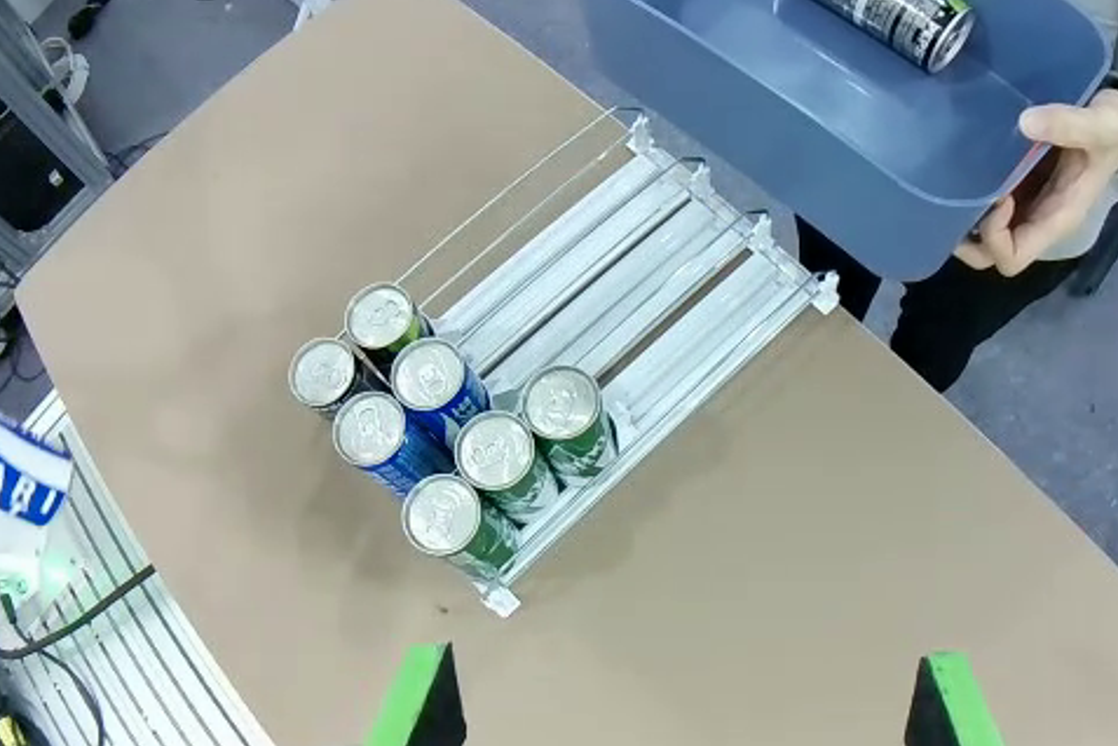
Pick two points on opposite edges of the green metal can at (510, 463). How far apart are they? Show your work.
Real span ~ 4.6 cm
Edges: (482, 491), (534, 440)
Span in pixels = sqrt((534 - 482)**2 + (491 - 440)**2) = 73 px
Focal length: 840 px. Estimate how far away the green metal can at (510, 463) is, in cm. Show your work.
Depth = focal length * real span / span in pixels = 840 * 4.6 / 73 = 52.9 cm
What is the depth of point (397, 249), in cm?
73.3
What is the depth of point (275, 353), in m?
0.707
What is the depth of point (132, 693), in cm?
74.3
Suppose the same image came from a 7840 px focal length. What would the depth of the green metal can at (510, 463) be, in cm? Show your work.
Depth = focal length * real span / span in pixels = 7840 * 4.6 / 73 = 494.0 cm
